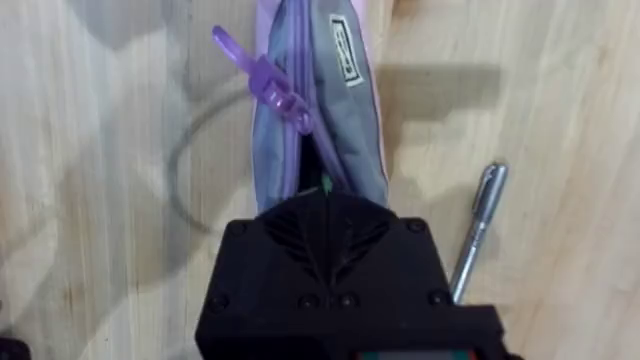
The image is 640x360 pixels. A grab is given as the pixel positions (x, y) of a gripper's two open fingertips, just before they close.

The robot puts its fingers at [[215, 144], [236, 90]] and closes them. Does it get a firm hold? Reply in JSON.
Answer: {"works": false, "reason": "misses"}

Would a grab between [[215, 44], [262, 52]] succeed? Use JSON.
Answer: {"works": false, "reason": "too_narrow"}

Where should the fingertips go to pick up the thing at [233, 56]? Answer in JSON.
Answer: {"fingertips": [[224, 73], [253, 26]]}

